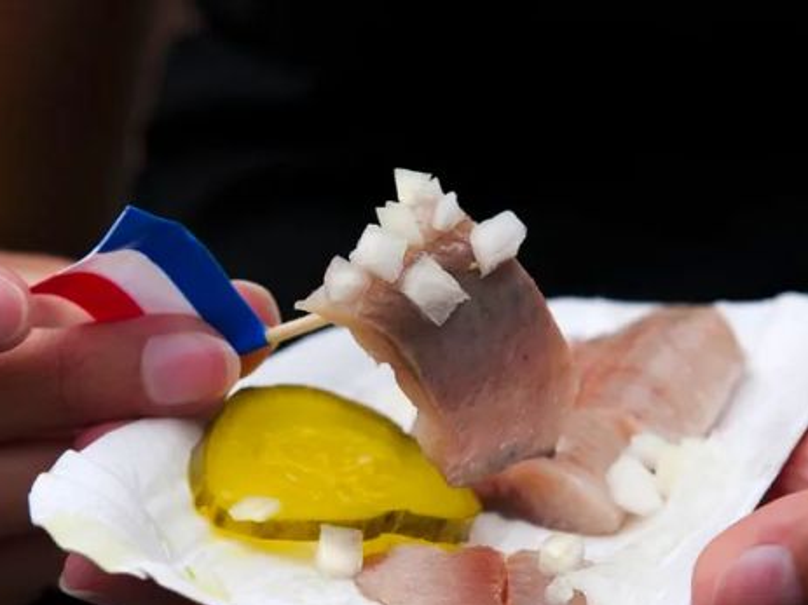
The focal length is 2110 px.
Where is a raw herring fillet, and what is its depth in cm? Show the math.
Pixel: (466, 361)
Opposite edges: (383, 281), (550, 448)
Apparent span = sqrt((550 - 383)^2 + (448 - 281)^2) = 236 px
Actual span ≈ 4.9 cm
Depth = focal length * actual span / apparent span = 2110 * 4.9 / 236 = 43.8 cm
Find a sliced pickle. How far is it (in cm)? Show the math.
Pixel: (320, 469)
Opposite edges: (198, 445), (477, 504)
Apparent span = sqrt((477 - 198)^2 + (504 - 445)^2) = 285 px
Actual span ≈ 5.9 cm
Depth = focal length * actual span / apparent span = 2110 * 5.9 / 285 = 43.7 cm
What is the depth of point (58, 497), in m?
0.384
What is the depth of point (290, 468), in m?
0.430
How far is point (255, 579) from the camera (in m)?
0.404
